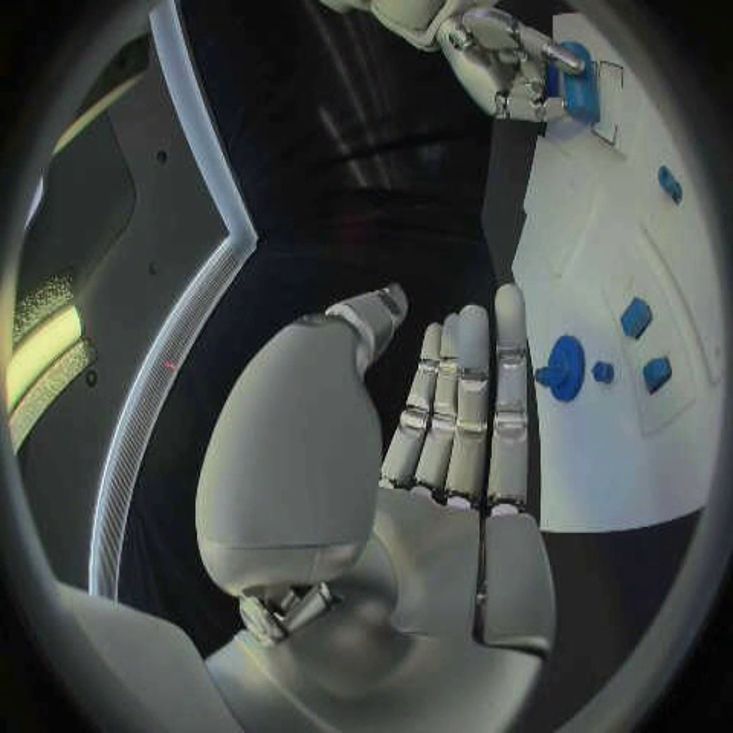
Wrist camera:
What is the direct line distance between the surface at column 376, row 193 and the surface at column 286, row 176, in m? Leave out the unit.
0.508

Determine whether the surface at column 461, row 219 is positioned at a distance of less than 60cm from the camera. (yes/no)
No.

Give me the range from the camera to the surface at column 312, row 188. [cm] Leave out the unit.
91.4

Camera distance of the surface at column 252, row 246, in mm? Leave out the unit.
1203

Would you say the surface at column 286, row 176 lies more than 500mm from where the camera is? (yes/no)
Yes.

